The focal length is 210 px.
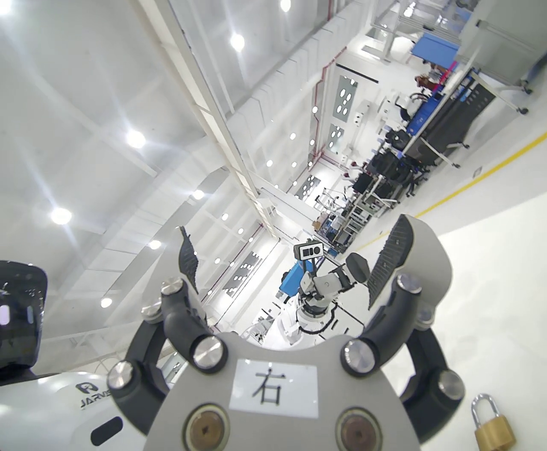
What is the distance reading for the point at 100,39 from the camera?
6.829 feet

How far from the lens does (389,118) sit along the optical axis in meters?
3.81

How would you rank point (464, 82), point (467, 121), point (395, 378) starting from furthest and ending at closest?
1. point (467, 121)
2. point (464, 82)
3. point (395, 378)

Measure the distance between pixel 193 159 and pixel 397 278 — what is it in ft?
13.58

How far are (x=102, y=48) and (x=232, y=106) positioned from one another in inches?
80.36

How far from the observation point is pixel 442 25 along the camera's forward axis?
2195mm

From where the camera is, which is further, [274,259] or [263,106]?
[274,259]

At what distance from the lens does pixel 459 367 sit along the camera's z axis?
0.32 m

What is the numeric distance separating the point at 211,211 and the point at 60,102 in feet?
10.64

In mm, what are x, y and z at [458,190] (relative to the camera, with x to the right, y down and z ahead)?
(2148, -310, 2364)

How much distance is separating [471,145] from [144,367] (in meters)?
3.93

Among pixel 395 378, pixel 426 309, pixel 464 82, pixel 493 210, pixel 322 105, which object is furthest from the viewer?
pixel 322 105

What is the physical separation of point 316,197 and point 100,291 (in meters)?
5.62

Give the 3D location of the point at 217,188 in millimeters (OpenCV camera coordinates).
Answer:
(-1345, -623, 4643)

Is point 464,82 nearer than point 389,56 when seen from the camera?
Yes

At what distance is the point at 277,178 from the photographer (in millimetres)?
6547

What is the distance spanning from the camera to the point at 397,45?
4.39 meters

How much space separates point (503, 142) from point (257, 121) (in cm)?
368.6

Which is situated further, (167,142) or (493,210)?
(167,142)

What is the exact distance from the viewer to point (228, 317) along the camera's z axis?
19.845 ft

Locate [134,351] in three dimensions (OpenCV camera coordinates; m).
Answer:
(-0.051, 0.048, 0.069)

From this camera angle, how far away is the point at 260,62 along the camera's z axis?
148.17 inches

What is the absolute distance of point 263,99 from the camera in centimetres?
385.2
